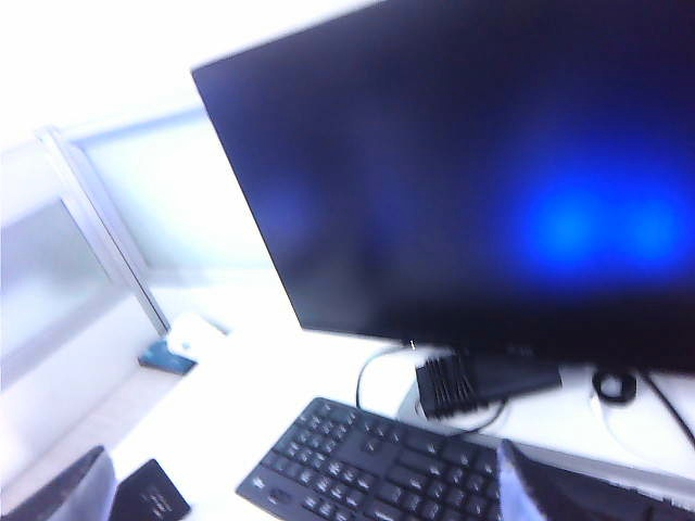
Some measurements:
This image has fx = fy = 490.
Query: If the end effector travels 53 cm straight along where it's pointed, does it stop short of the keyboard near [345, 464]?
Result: no
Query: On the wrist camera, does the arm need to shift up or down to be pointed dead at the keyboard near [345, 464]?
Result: down
